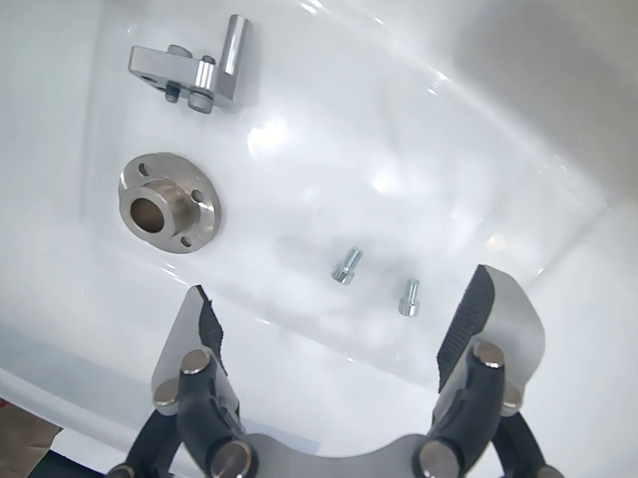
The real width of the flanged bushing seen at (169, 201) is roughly 5.0 cm.
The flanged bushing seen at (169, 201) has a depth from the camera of 14.2 cm.
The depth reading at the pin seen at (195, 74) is 11.4 cm.
